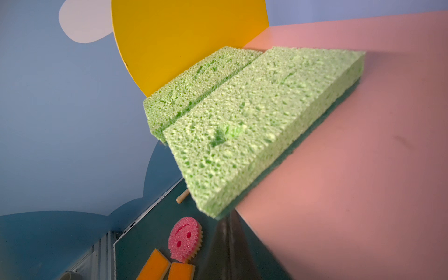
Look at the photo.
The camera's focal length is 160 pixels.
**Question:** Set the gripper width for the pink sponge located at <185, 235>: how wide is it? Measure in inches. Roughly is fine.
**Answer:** About 4 in

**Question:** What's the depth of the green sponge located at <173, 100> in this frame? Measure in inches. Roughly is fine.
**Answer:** About 6 in

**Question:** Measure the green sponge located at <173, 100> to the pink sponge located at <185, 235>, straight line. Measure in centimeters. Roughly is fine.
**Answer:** About 46 cm

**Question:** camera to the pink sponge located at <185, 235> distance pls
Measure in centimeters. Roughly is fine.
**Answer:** About 47 cm

